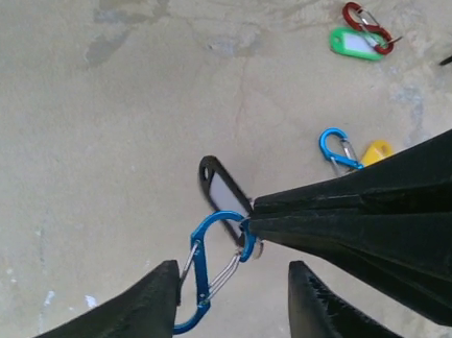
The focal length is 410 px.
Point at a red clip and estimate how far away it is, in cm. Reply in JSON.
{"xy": [352, 9], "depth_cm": 31.8}
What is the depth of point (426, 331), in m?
0.312
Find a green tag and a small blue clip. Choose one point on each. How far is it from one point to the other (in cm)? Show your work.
Green tag: at (348, 42), depth: about 31.1 cm
Small blue clip: at (348, 161), depth: about 29.6 cm
Offset in the image plane: about 9.3 cm
Depth offset = 31.1 - 29.6 = 1.5 cm
Straight-line distance = sqrt(offset in the image plane^2 + depth offset^2) = sqrt(9.3^2 + 1.5^2) = 9.4 cm
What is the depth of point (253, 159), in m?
0.276
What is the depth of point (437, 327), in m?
0.316
